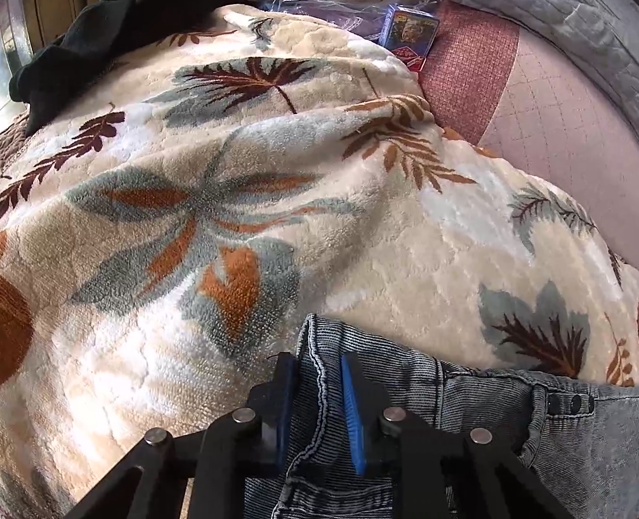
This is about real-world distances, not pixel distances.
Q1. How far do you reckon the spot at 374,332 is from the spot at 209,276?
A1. 8.5 centimeters

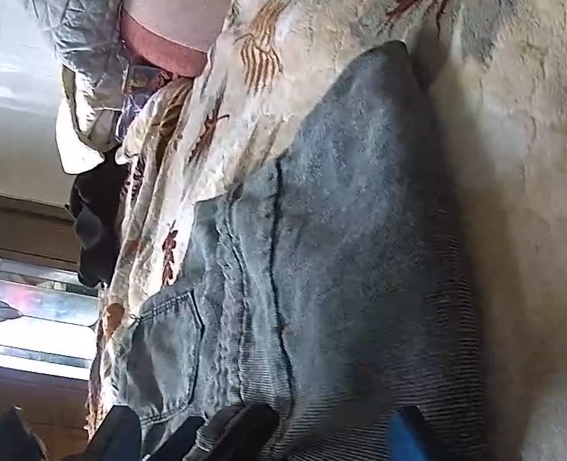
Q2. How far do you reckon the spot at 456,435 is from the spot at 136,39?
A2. 79.4 centimeters

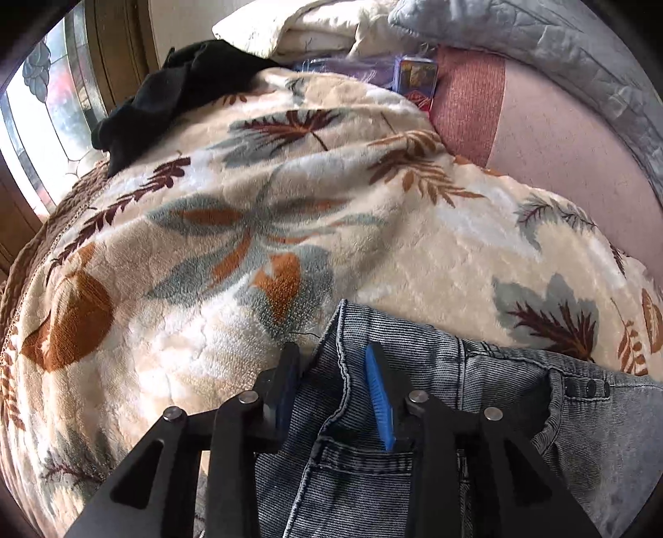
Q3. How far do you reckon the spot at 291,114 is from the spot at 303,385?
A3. 28.3 centimeters

